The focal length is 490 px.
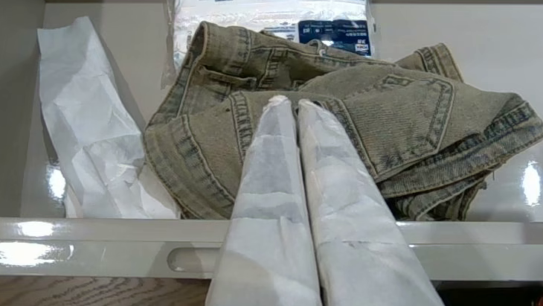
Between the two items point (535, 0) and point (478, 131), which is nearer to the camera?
point (478, 131)

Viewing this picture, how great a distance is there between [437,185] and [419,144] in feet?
0.130

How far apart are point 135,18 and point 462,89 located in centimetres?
32.8

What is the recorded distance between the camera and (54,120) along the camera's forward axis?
0.406m

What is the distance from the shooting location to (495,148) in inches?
12.82

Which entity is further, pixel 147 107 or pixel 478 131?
pixel 147 107

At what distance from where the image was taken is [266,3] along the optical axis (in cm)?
46.0

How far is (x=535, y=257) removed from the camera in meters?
0.282

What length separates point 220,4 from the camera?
45.8 cm

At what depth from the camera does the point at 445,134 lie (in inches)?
12.26

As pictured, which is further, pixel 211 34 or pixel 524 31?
pixel 524 31

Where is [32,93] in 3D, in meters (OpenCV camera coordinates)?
(-0.234, -0.058, 0.464)

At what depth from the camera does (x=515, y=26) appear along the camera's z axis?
0.508m

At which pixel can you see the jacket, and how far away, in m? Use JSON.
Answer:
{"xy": [406, 114], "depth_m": 0.318}

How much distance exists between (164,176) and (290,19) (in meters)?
0.199

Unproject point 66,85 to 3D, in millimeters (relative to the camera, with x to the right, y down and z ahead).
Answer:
(-187, -62, 435)

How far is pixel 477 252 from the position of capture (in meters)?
0.284

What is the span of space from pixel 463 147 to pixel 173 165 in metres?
0.200
